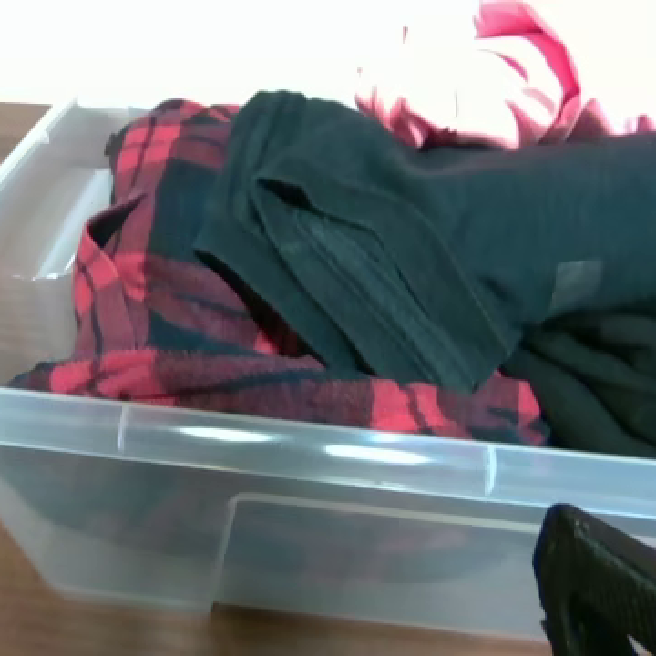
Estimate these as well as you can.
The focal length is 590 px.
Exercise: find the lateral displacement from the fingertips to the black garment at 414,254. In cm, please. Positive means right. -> +5.3
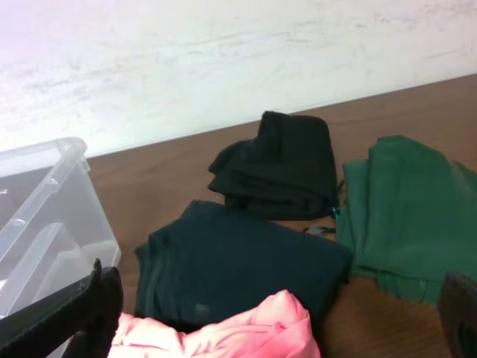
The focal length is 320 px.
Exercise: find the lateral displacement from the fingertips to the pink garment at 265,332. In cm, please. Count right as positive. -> -0.9
